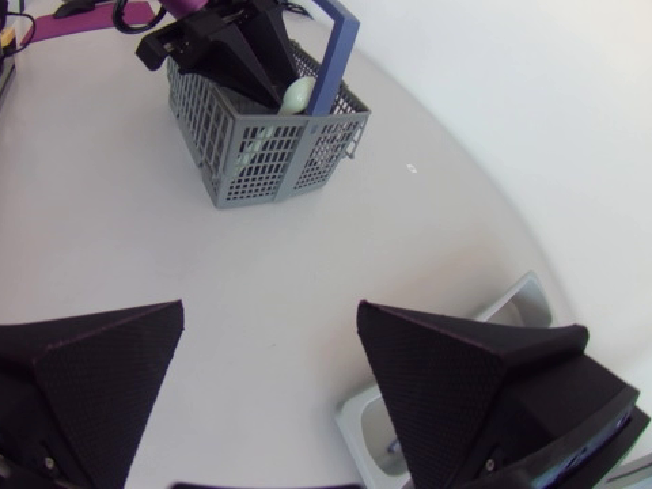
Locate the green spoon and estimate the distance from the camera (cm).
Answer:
(298, 93), 22.8 cm

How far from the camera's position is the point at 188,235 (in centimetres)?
26.7

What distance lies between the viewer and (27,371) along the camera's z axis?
0.029m

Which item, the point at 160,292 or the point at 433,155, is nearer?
the point at 160,292

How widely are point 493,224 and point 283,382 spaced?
47.4 centimetres

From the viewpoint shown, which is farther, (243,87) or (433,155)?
(433,155)

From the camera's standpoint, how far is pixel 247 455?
7.43 inches

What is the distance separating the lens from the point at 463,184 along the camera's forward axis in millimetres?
551

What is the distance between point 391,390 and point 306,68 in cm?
33.7

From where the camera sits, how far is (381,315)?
92 millimetres

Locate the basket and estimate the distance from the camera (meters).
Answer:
[260,143], 0.240 meters

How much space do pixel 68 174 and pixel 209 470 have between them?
1.044 ft

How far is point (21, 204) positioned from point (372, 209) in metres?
0.415

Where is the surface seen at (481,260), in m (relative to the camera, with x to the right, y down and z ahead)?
(0.245, 0.026, 0.440)

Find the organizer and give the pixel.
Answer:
(375, 405)

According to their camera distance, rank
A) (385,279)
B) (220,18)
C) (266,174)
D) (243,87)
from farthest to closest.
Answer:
(385,279)
(266,174)
(243,87)
(220,18)

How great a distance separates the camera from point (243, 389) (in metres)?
0.217

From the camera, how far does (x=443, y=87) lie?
2.157 feet

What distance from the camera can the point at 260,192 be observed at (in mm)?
300

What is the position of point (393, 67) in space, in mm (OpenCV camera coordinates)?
(204, -481, 742)
